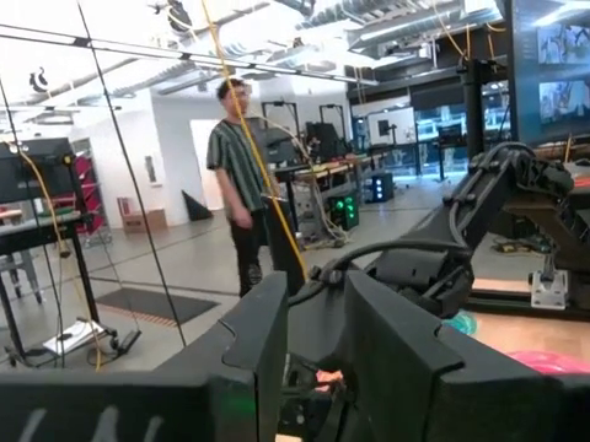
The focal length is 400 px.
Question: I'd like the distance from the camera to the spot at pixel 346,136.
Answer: 20.0 ft

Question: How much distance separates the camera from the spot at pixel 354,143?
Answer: 19.8 ft

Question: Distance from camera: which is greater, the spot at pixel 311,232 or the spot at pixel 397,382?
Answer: the spot at pixel 311,232

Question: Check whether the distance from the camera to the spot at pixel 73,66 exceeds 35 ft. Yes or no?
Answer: no

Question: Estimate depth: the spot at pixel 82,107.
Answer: 18.6 ft

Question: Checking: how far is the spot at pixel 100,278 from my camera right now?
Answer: 15.4 ft

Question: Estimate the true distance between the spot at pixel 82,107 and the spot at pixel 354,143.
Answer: 13.1 ft

